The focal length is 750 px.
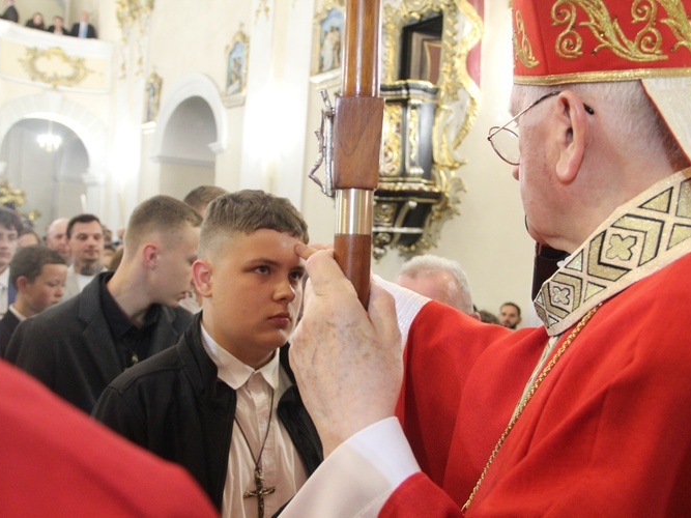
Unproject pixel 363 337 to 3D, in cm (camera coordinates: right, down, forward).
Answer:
(3, 13, 124)

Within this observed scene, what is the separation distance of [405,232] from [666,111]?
5.26 m

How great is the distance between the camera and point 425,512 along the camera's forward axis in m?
1.05

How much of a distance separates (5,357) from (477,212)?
404 cm

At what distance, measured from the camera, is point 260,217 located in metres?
1.97

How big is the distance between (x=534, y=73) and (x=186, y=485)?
1046 mm

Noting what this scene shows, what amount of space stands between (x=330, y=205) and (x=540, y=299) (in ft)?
21.6

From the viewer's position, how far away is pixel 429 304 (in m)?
1.73

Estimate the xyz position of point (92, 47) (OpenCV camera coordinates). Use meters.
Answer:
(-5.05, -4.24, 15.11)

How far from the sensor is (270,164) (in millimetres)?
9186

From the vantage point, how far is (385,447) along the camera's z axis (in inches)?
45.1

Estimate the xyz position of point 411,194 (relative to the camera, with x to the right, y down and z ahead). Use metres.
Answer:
(0.54, -0.53, 6.15)

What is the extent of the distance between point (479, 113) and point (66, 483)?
5965 millimetres

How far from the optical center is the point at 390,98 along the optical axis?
6210 millimetres

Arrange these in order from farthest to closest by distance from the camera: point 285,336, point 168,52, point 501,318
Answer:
1. point 168,52
2. point 501,318
3. point 285,336

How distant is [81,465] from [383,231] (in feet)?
19.2

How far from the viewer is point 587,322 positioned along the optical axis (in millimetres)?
1210

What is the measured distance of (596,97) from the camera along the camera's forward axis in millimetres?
1228

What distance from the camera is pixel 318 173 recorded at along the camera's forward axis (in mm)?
7286

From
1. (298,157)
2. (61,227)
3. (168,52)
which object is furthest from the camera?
(168,52)

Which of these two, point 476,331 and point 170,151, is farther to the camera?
point 170,151

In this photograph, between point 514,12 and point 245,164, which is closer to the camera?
point 514,12

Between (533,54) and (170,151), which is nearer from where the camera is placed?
(533,54)
